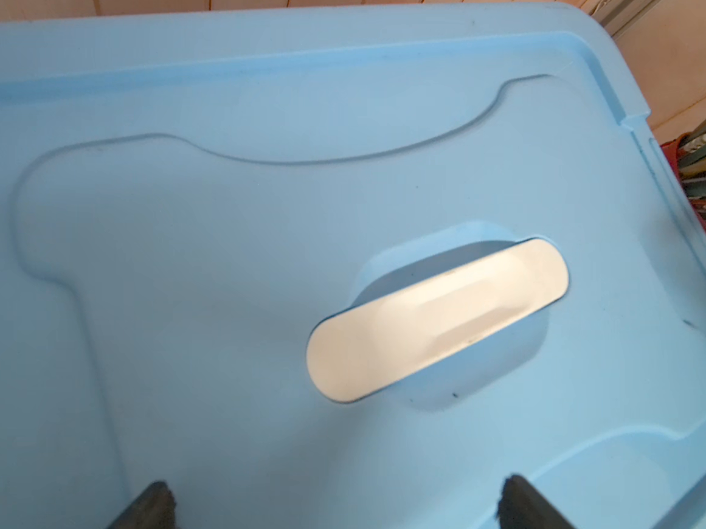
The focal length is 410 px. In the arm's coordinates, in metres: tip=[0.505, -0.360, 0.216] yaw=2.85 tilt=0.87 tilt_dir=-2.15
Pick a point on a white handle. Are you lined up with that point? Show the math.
White handle: pixel (374, 344)
Spot straight below the gripper: (308, 495)
Gap right in the image ≈ 0.020 m
Gap up in the image ≈ 0.039 m
Image right, in the arm's axes = (cos(yaw), sin(yaw)) = (cos(2.85), sin(2.85)) = (-0.958, 0.287)
Image up, in the arm's axes = (-sin(yaw), cos(yaw)) = (-0.287, -0.958)
Move = gap right × image right + gap up × image up = 0.020 × (-0.958, 0.287) + 0.039 × (-0.287, -0.958) = (-0.030, -0.032) m
New position = tip + move = (0.505, -0.360) + (-0.030, -0.032) = (0.475, -0.392) m
Distance to move = √((-0.030)² + (-0.032)²) = 0.044 m
Lined up (within 0.02 m)? 0.044 ≥ 0.02, so no
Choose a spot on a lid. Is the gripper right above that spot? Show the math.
Lid: pixel (78, 217)
Spot straight below the gripper: (308, 495)
Gap right in the image ≈ -0.067 m
Gap up in the image ≈ 0.066 m
Image right, in the arm's axes = (cos(yaw), sin(yaw)) = (cos(2.85), sin(2.85)) = (-0.958, 0.287)
Image up, in the arm's axes = (-sin(yaw), cos(yaw)) = (-0.287, -0.958)
Move = gap right × image right + gap up × image up = -0.067 × (-0.958, 0.287) + 0.066 × (-0.287, -0.958) = (0.045, -0.082) m
New position = tip + move = (0.505, -0.360) + (0.045, -0.082) = (0.550, -0.442) m
Distance to move = √(0.045² + (-0.082)²) = 0.094 m
Lined up (within 0.02 m)? 0.094 ≥ 0.02, so no
